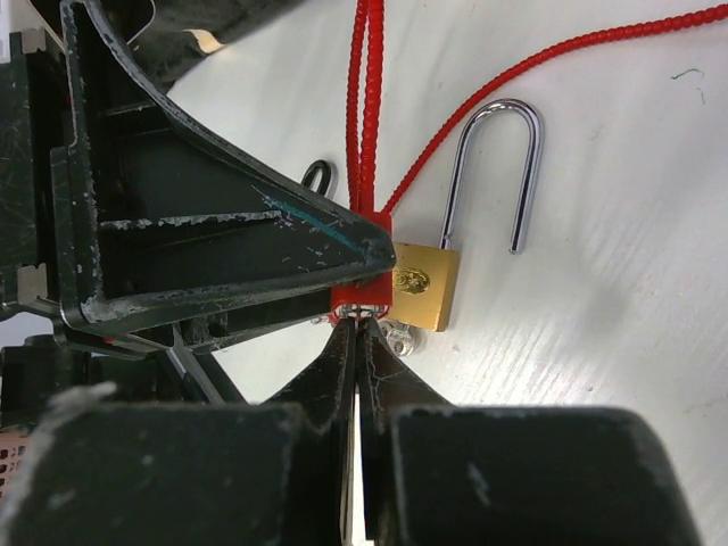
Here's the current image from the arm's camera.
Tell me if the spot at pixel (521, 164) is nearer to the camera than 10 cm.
No.

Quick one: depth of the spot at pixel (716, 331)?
Approx. 16.5 cm.

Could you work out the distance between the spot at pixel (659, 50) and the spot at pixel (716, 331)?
Approx. 11.8 cm.

